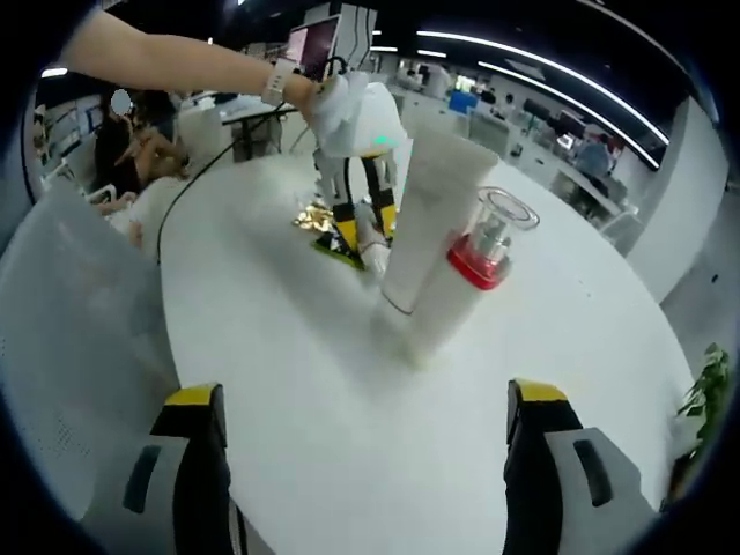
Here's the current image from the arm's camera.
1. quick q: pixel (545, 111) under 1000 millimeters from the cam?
no
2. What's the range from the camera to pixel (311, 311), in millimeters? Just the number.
250
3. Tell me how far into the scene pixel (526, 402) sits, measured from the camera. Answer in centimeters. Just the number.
7.2
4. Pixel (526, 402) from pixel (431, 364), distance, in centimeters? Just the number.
15.7
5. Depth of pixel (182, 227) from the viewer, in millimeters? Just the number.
311
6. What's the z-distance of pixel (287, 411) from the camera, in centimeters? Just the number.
17.8
